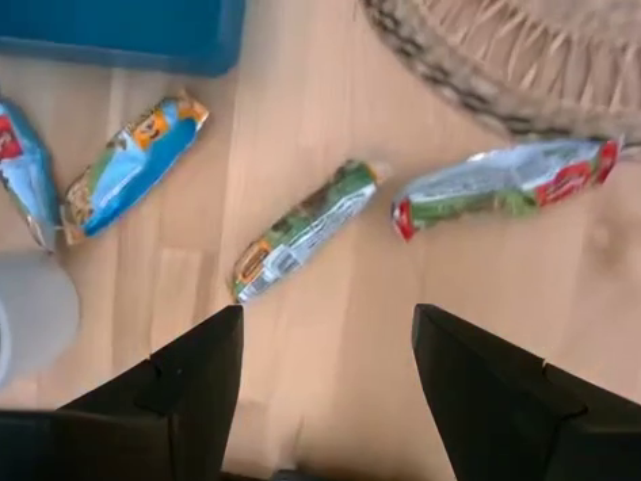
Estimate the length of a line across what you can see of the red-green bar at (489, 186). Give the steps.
Actual span ≈ 13.5 cm
Endpoints: (393, 207), (617, 159)
Span in pixels = sqrt((617 - 393)^2 + (207 - 159)^2) = 229 px
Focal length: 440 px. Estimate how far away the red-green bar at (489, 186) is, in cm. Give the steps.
Depth = focal length * actual span / span in pixels = 440 * 13.5 / 229 = 25.9 cm
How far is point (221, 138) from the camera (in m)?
0.310
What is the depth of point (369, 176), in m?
0.272
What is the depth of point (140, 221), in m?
0.324
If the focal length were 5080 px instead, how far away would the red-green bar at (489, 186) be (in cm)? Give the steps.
Depth = focal length * actual span / span in pixels = 5080 * 13.5 / 229 = 299.5 cm
